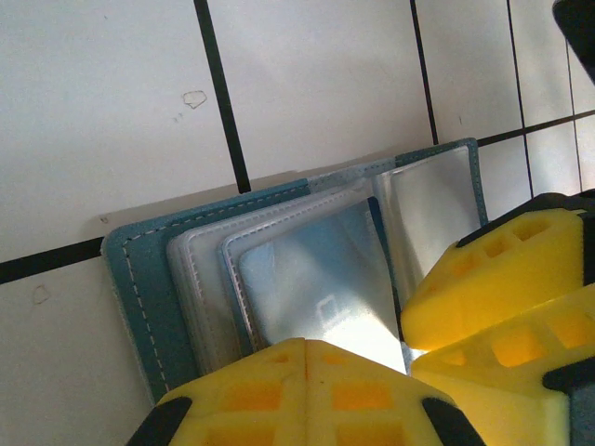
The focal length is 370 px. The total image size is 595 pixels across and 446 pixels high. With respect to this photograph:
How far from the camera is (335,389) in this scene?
0.068 m

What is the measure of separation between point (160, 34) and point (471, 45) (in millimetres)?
160

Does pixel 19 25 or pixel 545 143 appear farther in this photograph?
pixel 545 143

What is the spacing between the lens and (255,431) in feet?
0.193

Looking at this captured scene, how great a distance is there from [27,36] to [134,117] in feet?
0.077

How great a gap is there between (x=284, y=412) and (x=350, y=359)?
0.023 meters

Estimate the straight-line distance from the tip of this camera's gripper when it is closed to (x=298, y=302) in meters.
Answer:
0.014

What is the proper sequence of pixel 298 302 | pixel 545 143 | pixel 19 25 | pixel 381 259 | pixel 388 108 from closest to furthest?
pixel 19 25
pixel 298 302
pixel 381 259
pixel 388 108
pixel 545 143

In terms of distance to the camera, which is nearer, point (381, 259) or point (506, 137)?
point (381, 259)

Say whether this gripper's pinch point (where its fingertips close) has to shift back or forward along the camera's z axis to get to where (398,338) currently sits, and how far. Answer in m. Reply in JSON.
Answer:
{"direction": "forward", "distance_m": 0.030}

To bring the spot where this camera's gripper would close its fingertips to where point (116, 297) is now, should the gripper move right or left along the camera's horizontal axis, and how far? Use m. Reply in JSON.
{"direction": "left", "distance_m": 0.041}

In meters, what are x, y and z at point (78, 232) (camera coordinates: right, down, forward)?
(-0.046, 0.002, 0.077)

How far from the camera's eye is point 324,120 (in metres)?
0.121

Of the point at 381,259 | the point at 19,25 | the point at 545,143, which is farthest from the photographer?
the point at 545,143

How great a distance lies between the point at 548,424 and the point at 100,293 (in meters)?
0.096

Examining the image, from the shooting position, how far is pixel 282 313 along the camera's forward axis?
9.4 centimetres

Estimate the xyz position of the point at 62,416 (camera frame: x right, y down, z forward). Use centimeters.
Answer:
(-4.8, 3.9, 7.4)

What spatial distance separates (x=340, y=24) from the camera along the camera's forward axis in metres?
0.126

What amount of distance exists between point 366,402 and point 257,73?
3.47 inches

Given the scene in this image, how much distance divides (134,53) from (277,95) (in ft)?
0.133

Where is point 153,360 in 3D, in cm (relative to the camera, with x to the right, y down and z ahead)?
(-3.2, 3.0, 8.1)

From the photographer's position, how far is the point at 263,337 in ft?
0.299

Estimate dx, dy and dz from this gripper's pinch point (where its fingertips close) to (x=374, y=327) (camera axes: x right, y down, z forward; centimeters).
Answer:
(2.3, -0.2, 2.1)

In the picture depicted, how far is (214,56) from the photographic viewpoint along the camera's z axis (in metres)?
0.097

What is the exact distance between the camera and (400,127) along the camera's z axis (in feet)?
0.477

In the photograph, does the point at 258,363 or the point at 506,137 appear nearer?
the point at 258,363

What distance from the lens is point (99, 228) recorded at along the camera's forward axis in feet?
0.261
